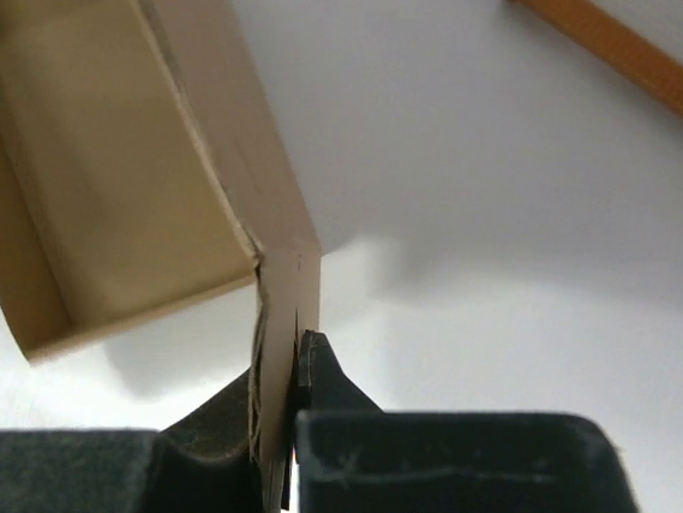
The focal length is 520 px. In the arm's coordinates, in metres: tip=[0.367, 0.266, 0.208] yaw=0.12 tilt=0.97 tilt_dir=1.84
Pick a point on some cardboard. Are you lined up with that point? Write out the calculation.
Cardboard: pixel (102, 124)
Spot straight below the gripper: (378, 331)
Offset right in the image ≈ -0.192 m
Offset up in the image ≈ 0.144 m
Image right, in the arm's axes = (cos(yaw), sin(yaw)) = (cos(0.12), sin(0.12)) = (0.993, 0.120)
Image up, in the arm's axes = (-sin(yaw), cos(yaw)) = (-0.120, 0.993)
Move = offset right · image right + offset up · image up = -0.192 · (0.993, 0.120) + 0.144 · (-0.120, 0.993) = (-0.208, 0.120) m
New position = tip + move = (0.367, 0.266) + (-0.208, 0.120) = (0.159, 0.386) m
Length of the move = √((-0.208)² + 0.120²) = 0.240 m
Lined up (within 0.02 m)? 0.240 ≥ 0.02, so no
